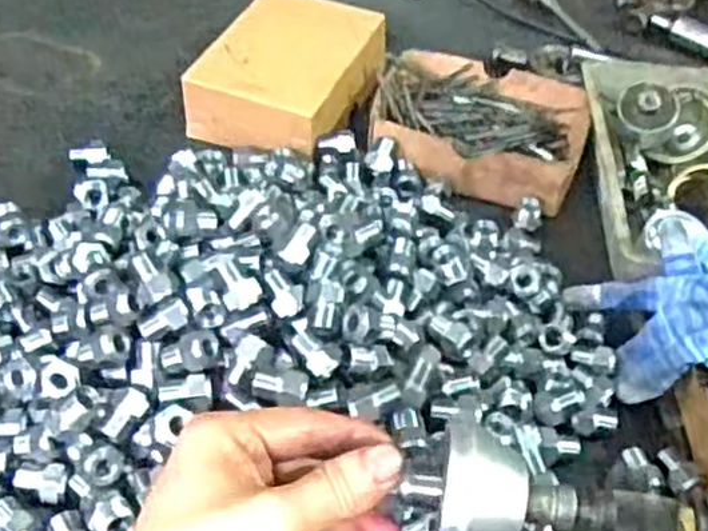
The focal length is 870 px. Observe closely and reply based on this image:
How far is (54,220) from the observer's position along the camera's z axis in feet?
2.045

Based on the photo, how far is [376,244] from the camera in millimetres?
569

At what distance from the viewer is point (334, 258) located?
51.7 cm

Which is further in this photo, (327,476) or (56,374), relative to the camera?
(56,374)

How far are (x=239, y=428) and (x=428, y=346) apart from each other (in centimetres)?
22.2

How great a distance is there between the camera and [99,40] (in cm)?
83.6

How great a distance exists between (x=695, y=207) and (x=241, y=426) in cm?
47.5

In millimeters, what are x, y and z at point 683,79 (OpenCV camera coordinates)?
(277, -157, 726)

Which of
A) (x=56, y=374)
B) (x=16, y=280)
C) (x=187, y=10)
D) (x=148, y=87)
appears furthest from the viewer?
(x=187, y=10)

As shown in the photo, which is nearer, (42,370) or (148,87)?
(42,370)

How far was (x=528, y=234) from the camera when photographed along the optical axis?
66.3 cm

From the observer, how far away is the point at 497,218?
2.270 feet

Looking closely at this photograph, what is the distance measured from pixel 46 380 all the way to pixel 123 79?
0.381 meters

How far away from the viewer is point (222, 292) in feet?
1.626

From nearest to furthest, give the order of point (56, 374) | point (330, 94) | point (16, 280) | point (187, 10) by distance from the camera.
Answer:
1. point (56, 374)
2. point (16, 280)
3. point (330, 94)
4. point (187, 10)

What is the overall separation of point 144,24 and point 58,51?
9.8 centimetres

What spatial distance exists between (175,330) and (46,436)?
0.296ft

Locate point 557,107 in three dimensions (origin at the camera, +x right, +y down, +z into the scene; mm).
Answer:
(179, -139, 760)

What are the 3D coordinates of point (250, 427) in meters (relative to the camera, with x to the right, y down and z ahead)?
(-0.038, 0.060, 0.324)

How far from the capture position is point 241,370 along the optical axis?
0.480m

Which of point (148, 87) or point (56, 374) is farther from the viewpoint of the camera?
point (148, 87)

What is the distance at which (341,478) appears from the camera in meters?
0.308

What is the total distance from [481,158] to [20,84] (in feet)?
1.353
